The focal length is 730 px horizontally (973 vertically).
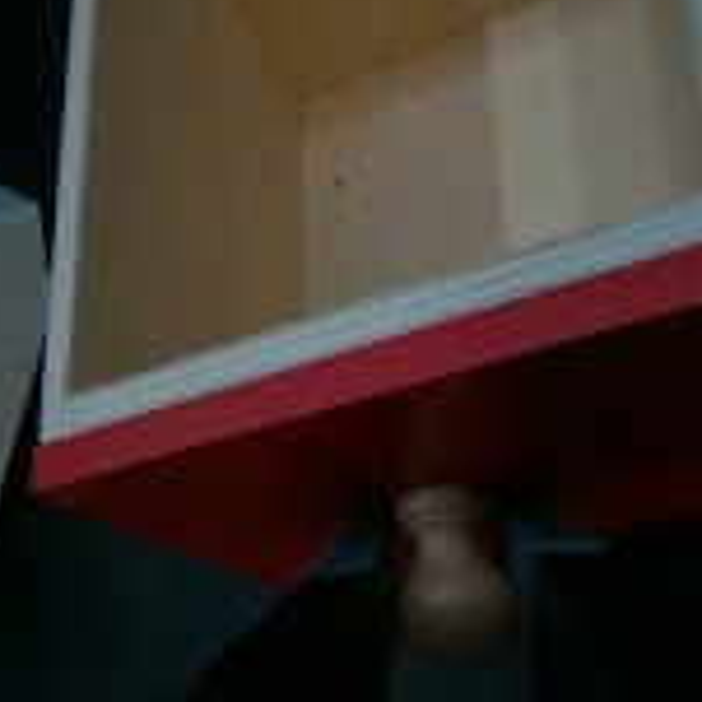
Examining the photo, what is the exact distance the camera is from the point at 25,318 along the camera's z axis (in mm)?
305

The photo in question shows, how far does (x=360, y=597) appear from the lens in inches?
4.00

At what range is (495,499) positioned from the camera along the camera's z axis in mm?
133

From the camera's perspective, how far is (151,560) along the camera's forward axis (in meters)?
0.267

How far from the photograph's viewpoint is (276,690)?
0.081m
